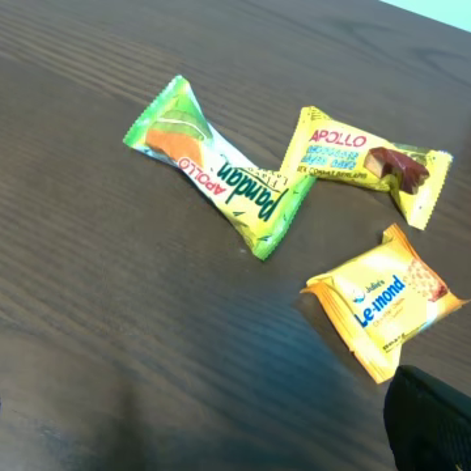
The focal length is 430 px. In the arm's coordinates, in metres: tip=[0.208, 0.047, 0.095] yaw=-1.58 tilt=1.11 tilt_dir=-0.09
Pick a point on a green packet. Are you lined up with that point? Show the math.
Green packet: at (257, 195)
Going straight down, the gripper lands at: (144, 465)
Gap right in the picture ≈ 0.051 m
Gap up in the picture ≈ 0.133 m
Picture right, in the arm's axes = (cos(yaw), sin(yaw)) = (cos(-1.58), sin(-1.58)) = (-0.009, -1.000)
Picture up, in the arm's axes = (-sin(yaw), cos(yaw)) = (1.000, -0.009)
Move = gap right × picture right + gap up × picture up = 0.051 × (-0.009, -1.000) + 0.133 × (1.000, -0.009) = (0.133, -0.052) m
Target = tip + move = (0.208, 0.047) + (0.133, -0.052) = (0.341, -0.005) m
Length of the move = √(0.133² + (-0.052)²) = 0.143 m
Lined up (within 0.02 m)? 0.143 ≥ 0.02, so no
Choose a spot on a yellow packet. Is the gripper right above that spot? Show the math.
Yellow packet: at (385, 296)
Going straight down, the gripper lands at: (144, 465)
Gap right in the picture ≈ 0.115 m
Gap up in the picture ≈ 0.077 m
Picture right, in the arm's axes = (cos(yaw), sin(yaw)) = (cos(-1.58), sin(-1.58)) = (-0.009, -1.000)
Picture up, in the arm's axes = (-sin(yaw), cos(yaw)) = (1.000, -0.009)
Move = gap right × picture right + gap up × picture up = 0.115 × (-0.009, -1.000) + 0.077 × (1.000, -0.009) = (0.076, -0.116) m
Target = tip + move = (0.208, 0.047) + (0.076, -0.116) = (0.284, -0.069) m
Length of the move = √(0.076² + (-0.116)²) = 0.139 m
Lined up (within 0.02 m)? 0.139 ≥ 0.02, so no
